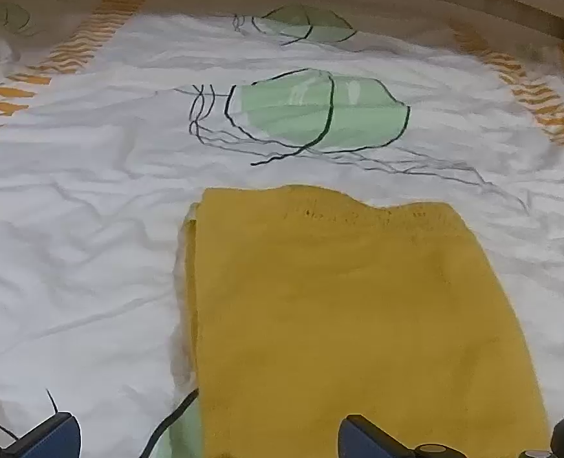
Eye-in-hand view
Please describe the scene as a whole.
A folded mustard-yellow cloth item lies on a wrinkled white fabric printed with pale green shapes, dark loose lines and orange-yellow stripes. Dark blue and black parts, apparently belonging to a gripper, are visible along the bottom edge.
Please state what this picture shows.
The picture shows a folded mustard-yellow cloth item lying on a white patterned fabric, with parts of a gripper visible at the bottom edge.
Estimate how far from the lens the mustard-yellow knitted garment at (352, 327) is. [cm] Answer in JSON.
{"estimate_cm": 25.9}
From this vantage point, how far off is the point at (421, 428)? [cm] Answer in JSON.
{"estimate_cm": 21.2}
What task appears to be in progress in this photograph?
Apparently folding or handling cloth
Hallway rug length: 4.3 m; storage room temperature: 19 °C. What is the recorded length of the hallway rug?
4.3 m
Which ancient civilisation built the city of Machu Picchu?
The Inca civilisation
